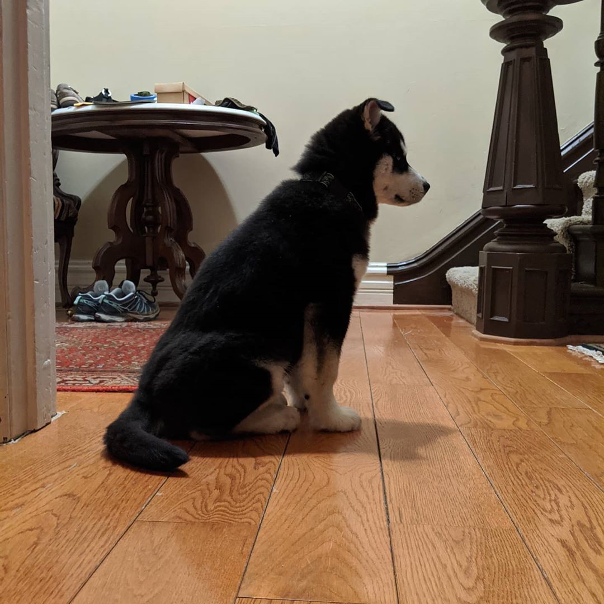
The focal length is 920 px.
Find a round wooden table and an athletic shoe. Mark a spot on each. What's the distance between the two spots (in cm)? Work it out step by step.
Round wooden table: pixel (151, 178), depth: about 382.2 cm
Athletic shoe: pixel (127, 306), depth: about 368.4 cm
Gap in the image plane: about 53.5 cm
Depth gap = 382.2 - 368.4 = 13.8 cm
Distance = sqrt(gap in the image plane^2 + depth gap^2) = sqrt(53.5^2 + 13.8^2) = 55.3 cm
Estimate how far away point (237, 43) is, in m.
4.17
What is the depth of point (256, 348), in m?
2.18
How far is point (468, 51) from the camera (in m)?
4.07
